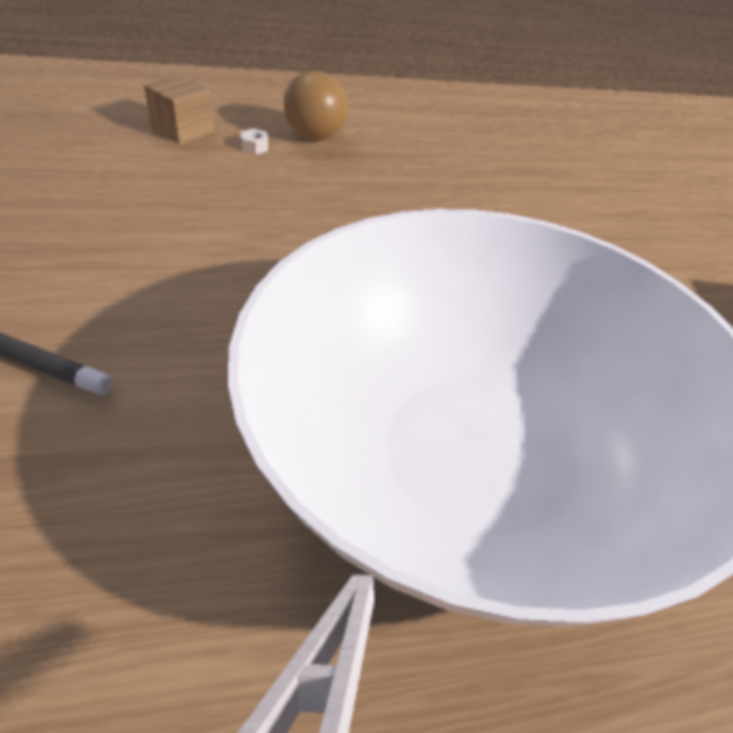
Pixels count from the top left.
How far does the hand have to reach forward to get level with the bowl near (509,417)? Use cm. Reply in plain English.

In the pointing direction, the distance still to close between the jaws and the bowl near (509,417) is 16.7 centimetres.

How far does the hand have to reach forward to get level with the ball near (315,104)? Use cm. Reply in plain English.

In the pointing direction, the distance still to close between the jaws and the ball near (315,104) is 34.2 centimetres.

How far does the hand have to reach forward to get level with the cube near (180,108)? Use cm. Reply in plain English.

In the pointing direction, the distance still to close between the jaws and the cube near (180,108) is 32.8 centimetres.

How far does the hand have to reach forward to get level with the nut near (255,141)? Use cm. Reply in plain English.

In the pointing direction, the distance still to close between the jaws and the nut near (255,141) is 33.5 centimetres.

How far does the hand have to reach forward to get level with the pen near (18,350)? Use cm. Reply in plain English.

In the pointing direction, the distance still to close between the jaws and the pen near (18,350) is 15.2 centimetres.

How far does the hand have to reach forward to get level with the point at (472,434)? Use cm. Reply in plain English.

In the pointing direction, the distance still to close between the jaws and the point at (472,434) is 15.6 centimetres.

